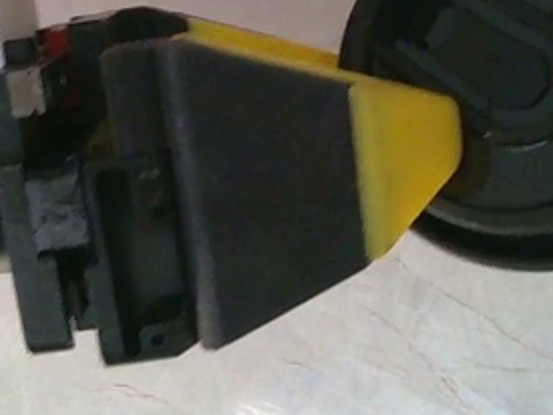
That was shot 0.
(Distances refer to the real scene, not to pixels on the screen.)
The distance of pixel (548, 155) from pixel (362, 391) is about 174 millimetres.
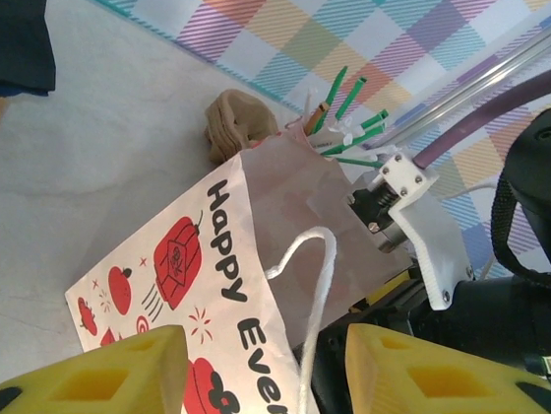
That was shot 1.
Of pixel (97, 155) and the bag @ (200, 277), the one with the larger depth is pixel (97, 155).
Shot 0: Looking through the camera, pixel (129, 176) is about 147 millimetres away.
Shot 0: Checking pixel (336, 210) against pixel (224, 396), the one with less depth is pixel (336, 210).
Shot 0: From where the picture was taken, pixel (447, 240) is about 190 millimetres away.
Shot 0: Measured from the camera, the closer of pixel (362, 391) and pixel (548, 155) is pixel (548, 155).
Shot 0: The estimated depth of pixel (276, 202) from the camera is 149 millimetres.
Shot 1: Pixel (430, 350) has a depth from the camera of 76 millimetres.
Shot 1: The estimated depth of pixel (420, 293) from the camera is 194 millimetres.
